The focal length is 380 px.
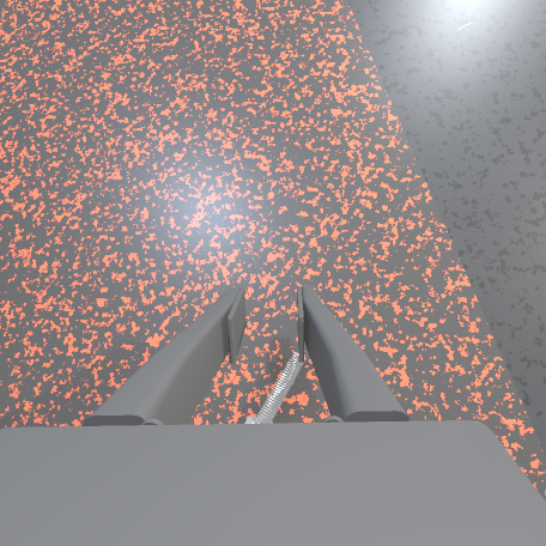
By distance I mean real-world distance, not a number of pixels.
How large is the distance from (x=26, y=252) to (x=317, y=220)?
0.17 meters

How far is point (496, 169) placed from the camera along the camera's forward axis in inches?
7.94

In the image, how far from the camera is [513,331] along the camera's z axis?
7.20 inches

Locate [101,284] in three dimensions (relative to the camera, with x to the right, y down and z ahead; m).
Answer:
(-0.097, 0.006, 0.220)

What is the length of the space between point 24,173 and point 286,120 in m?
0.17

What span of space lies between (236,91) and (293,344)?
15.9 cm

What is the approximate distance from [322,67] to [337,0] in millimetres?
52

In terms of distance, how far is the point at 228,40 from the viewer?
0.804 feet

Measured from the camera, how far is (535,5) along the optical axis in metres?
0.22

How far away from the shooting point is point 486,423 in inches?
6.91

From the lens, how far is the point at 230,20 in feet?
0.81

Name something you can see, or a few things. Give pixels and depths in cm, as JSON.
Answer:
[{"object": "bolt", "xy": [278, 392], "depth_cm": 18.4}]

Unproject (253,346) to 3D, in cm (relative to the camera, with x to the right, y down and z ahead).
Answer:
(-1.0, 3.9, 20.0)

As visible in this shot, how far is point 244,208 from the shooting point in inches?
8.56

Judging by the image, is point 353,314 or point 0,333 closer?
point 353,314

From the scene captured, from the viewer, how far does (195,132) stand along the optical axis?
233 mm
